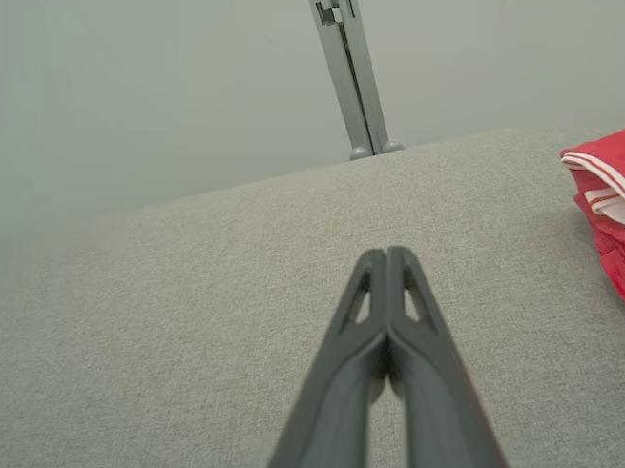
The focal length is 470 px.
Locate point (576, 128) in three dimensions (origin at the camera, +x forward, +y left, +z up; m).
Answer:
(0.460, -0.275, 0.110)

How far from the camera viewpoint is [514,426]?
232 millimetres

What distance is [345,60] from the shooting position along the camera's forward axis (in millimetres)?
823

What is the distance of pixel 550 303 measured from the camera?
0.916ft

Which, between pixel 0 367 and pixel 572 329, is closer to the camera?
pixel 572 329

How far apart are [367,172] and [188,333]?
0.251m

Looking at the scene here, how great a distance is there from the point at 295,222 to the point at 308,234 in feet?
0.103

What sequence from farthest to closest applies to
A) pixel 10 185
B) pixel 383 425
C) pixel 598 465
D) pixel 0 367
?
pixel 10 185 > pixel 0 367 > pixel 383 425 > pixel 598 465

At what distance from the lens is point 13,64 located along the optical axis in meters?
0.911

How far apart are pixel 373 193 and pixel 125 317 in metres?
0.243

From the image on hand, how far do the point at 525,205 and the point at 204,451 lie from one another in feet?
0.950

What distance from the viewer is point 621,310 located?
258 mm

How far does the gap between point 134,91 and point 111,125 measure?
0.303ft

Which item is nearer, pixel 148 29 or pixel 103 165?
pixel 148 29

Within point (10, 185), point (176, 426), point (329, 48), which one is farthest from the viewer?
point (10, 185)

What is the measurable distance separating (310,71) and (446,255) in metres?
0.593

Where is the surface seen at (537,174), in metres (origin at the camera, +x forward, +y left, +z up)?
(0.399, -0.200, 0.052)

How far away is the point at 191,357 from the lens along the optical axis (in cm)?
34.4

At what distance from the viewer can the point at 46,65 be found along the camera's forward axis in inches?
35.61

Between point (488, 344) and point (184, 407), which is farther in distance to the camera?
point (184, 407)

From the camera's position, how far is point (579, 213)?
33.8cm

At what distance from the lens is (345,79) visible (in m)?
0.841

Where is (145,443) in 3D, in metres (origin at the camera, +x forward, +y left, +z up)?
(0.300, 0.100, -0.127)
